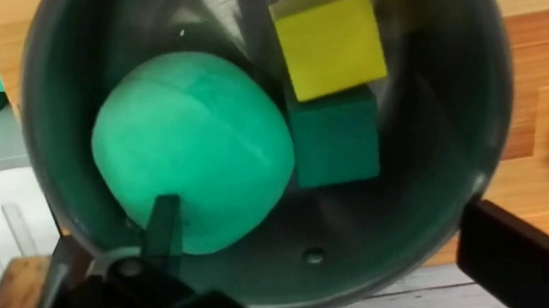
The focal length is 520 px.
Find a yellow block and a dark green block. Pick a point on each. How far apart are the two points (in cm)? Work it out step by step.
Yellow block: pixel (325, 23), depth ≈ 17.4 cm
Dark green block: pixel (331, 120), depth ≈ 19.0 cm
Difference in the image plane ≈ 3.2 cm
Depth difference = 19.0 - 17.4 = 1.6 cm
Total distance = sqrt(difference in the image plane^2 + depth difference^2) = sqrt(3.2^2 + 1.6^2) = 3.6 cm
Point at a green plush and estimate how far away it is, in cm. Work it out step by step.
Location: (191, 132)
Edge pixels: (128, 214), (257, 85)
Size in pixels = sqrt((257 - 128)^2 + (214 - 85)^2) = 182 px
Physical size ≈ 6.0 cm
Distance = focal length * physical size / size in pixels = 520 * 6.0 / 182 = 17.1 cm
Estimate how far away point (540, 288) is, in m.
0.098
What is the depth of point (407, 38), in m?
0.187
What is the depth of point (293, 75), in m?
0.183
